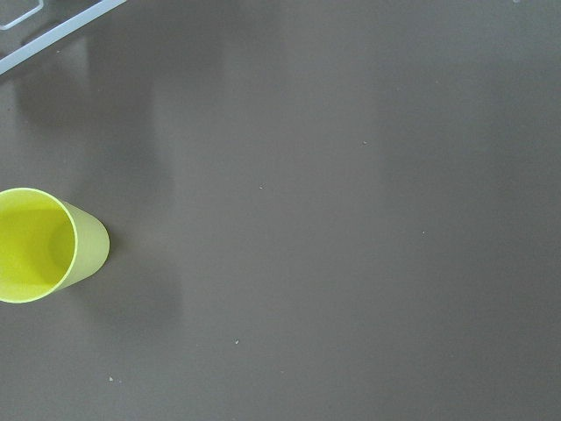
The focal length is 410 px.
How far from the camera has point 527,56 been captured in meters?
0.376

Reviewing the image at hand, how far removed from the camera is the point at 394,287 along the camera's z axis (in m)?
0.354

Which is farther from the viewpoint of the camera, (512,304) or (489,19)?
(489,19)

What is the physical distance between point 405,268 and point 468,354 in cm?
9.1

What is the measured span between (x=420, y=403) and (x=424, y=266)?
0.116 m

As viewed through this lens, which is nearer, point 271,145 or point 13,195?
point 13,195

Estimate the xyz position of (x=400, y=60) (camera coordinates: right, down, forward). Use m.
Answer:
(0.109, -0.139, 0.373)

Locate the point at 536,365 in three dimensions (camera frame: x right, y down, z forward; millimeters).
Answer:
(221, 132, 351)

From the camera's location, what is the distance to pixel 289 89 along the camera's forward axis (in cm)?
36.8

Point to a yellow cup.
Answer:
[44,243]

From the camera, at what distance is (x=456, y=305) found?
354 mm

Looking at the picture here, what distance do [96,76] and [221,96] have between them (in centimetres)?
11.2

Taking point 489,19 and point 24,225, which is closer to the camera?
point 24,225

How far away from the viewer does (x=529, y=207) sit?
364 millimetres

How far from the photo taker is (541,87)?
0.374 metres

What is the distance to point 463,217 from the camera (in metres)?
0.361

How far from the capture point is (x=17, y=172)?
35.4 cm

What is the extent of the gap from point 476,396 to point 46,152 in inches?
16.85
